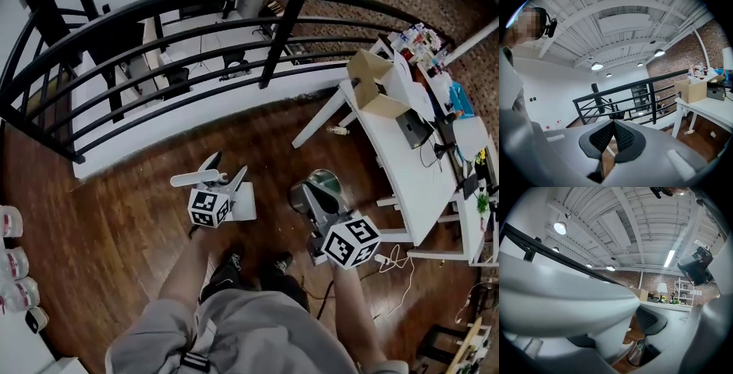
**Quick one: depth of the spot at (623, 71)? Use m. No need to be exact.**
5.6

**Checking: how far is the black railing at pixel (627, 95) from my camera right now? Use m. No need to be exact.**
5.9

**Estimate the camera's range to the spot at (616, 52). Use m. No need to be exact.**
3.1

